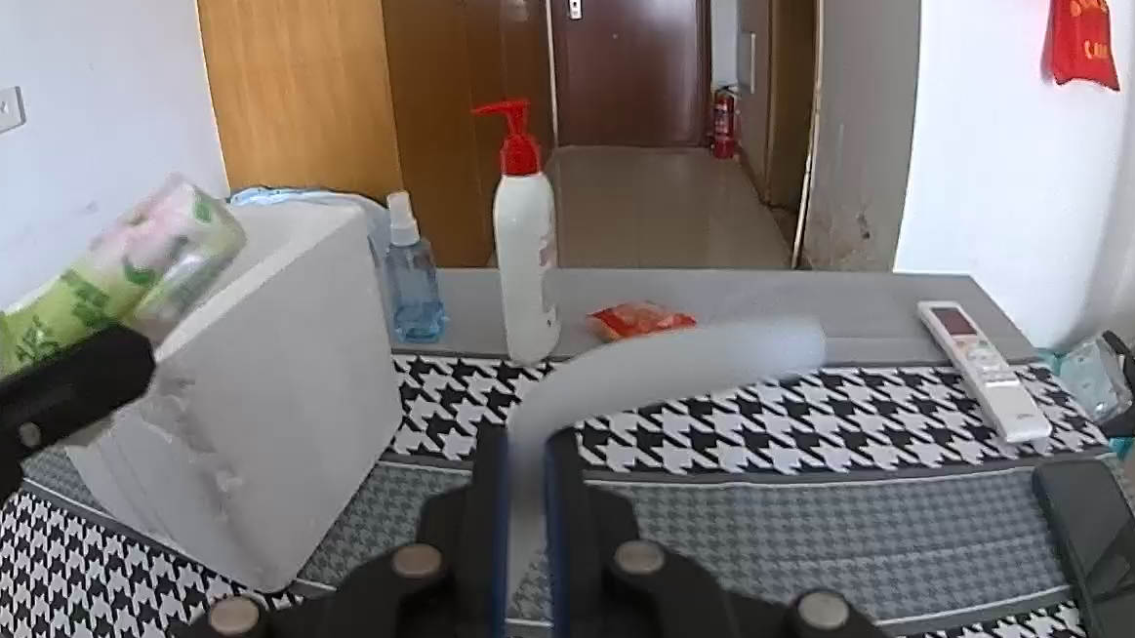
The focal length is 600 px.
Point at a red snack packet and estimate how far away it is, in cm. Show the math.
Pixel: (633, 318)
Endpoints: (591, 326), (676, 311)
Span in the image = sqrt((676 - 591)**2 + (326 - 311)**2) = 86 px
Actual span ~ 7.2 cm
Depth = focal length * actual span / span in the image = 600 * 7.2 / 86 = 50.2 cm
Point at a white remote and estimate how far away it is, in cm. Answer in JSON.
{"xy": [992, 380], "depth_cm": 34.7}
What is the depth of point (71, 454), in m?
0.292
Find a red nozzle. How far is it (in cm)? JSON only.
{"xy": [520, 151], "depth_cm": 41.5}
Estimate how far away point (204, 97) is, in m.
1.483
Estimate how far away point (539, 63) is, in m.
3.338
